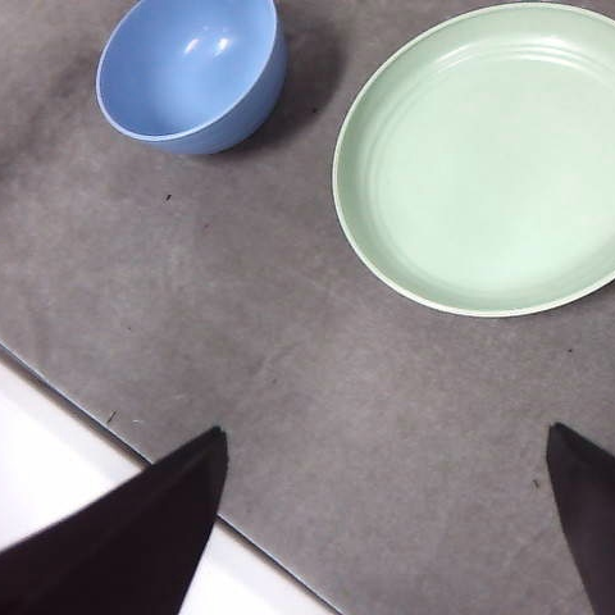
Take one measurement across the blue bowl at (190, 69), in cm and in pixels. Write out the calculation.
Actual size ~ 13.3 cm
Opposite edges: (98, 76), (283, 76)
Apparent size = 283 - 98 = 185 px
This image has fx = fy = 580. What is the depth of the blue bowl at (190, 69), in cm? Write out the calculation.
Distance from the camera = focal length * actual size / apparent size = 580 * 13.3 / 185 = 41.7 cm
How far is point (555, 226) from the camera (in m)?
0.334
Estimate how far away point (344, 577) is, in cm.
30.7
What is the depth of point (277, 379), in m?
0.353
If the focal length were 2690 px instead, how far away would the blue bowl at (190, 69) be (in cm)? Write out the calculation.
Distance from the camera = focal length * actual size / apparent size = 2690 * 13.3 / 185 = 193.4 cm
